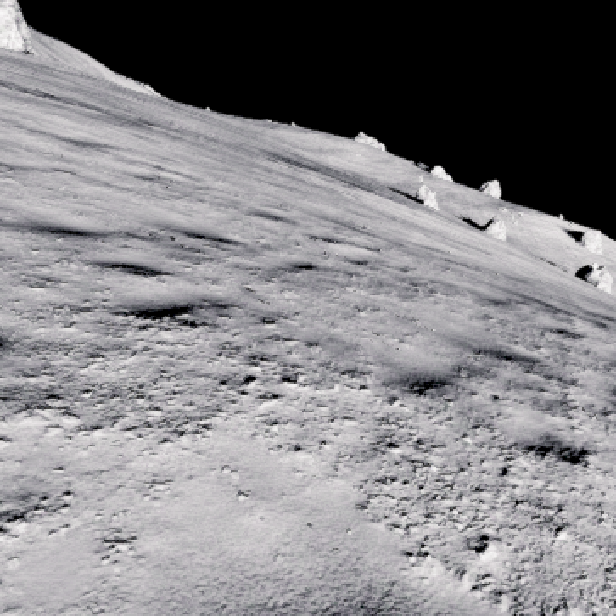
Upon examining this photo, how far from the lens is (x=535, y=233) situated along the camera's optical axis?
6582 cm

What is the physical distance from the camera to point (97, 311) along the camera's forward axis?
4446mm

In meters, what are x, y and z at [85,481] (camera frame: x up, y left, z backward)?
(-0.80, 1.00, -2.79)

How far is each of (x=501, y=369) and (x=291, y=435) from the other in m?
2.83

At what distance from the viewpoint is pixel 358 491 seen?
3.07 m

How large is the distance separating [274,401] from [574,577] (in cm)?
204

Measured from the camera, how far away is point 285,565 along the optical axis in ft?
8.31

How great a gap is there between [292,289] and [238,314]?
125cm

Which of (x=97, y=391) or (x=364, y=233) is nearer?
(x=97, y=391)

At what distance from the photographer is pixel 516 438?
13.0 feet

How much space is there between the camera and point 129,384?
3.59 meters

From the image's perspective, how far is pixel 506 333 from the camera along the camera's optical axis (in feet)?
21.8

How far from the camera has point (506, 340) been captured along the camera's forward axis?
6361mm

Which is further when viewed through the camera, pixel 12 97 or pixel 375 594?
pixel 12 97

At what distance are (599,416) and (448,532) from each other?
279 centimetres

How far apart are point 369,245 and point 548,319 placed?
11.0ft

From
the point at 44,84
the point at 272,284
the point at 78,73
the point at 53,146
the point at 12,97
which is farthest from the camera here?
the point at 78,73

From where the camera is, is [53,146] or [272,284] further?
[53,146]

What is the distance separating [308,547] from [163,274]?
11.6 feet

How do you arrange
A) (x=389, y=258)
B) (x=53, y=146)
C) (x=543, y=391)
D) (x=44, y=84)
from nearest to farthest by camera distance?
(x=543, y=391)
(x=389, y=258)
(x=53, y=146)
(x=44, y=84)

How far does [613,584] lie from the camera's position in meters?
2.77

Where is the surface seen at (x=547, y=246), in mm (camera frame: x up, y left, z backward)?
(7322, -28819, -60997)

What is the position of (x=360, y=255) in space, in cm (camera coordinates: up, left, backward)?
(86, -90, -873)
